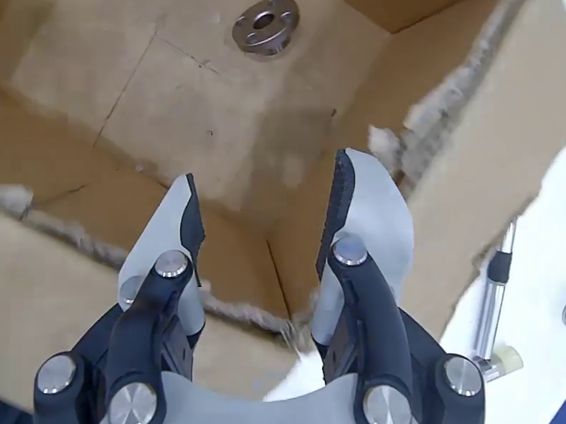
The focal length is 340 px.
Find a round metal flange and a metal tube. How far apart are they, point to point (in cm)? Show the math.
Round metal flange: at (267, 27), depth ≈ 28.2 cm
Metal tube: at (496, 293), depth ≈ 36.9 cm
Gap across the image ≈ 35.8 cm
Depth gap = 36.9 − 28.2 = 8.7 cm
Total distance = √(gap across the image² + depth gap²) = √(35.8² + 8.7²) = 36.8 cm
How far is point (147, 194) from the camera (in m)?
0.26
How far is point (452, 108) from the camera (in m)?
0.17
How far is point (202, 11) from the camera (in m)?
0.28
